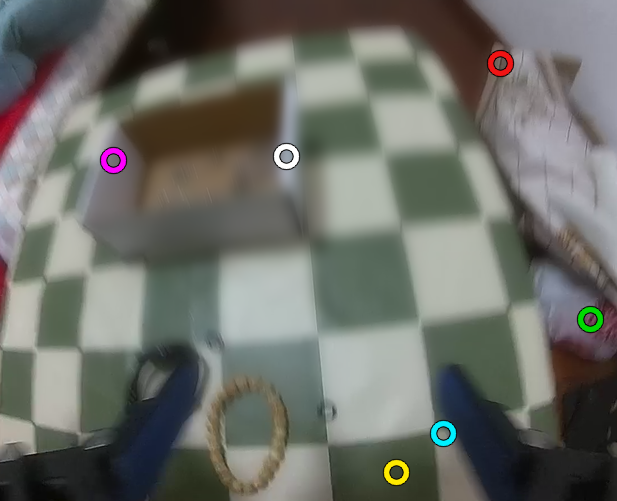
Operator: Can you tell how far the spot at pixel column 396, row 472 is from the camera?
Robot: approximately 201 mm
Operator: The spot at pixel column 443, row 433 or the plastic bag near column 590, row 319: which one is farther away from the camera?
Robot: the plastic bag near column 590, row 319
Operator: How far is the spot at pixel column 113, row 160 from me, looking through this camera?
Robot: approximately 287 mm
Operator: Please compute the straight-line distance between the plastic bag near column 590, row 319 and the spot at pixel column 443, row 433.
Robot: approximately 501 mm
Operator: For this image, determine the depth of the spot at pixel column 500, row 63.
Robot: approximately 582 mm
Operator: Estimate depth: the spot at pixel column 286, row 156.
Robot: approximately 233 mm
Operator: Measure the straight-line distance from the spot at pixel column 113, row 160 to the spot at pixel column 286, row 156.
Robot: approximately 182 mm
